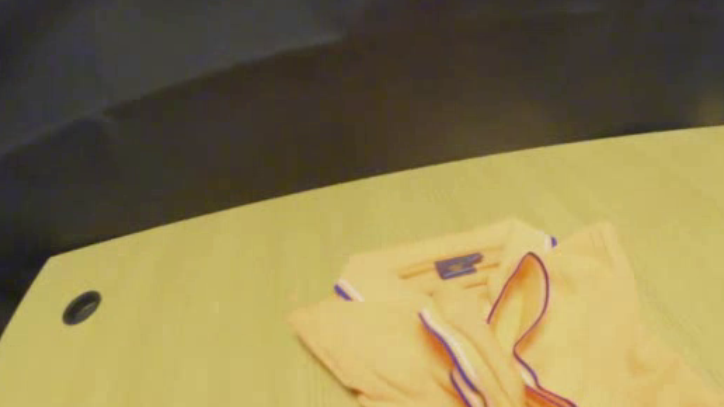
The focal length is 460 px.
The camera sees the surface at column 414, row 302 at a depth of 0.321m.
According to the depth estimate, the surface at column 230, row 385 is 0.298m from the camera.
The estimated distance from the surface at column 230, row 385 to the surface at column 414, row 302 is 0.156m.
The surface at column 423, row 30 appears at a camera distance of 0.497m.
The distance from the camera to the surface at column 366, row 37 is 0.500m.
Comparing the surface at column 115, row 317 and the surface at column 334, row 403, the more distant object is the surface at column 115, row 317.
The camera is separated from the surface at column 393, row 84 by 0.528m.
